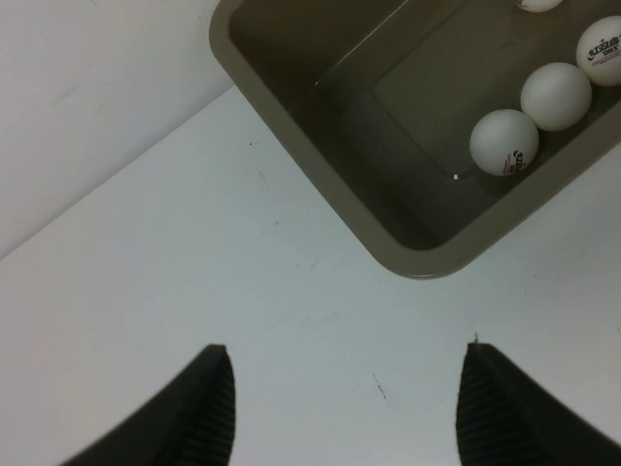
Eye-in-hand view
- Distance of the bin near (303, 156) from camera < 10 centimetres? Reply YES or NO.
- NO.
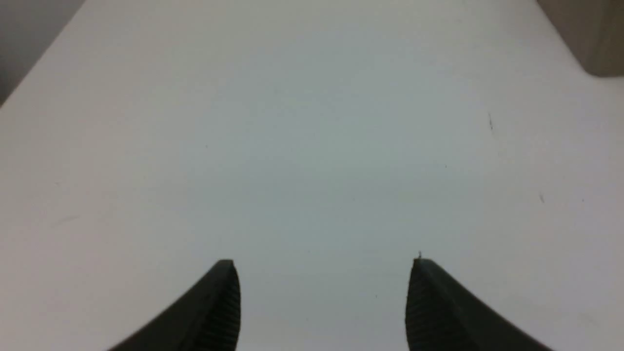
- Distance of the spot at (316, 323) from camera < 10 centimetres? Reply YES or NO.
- NO.
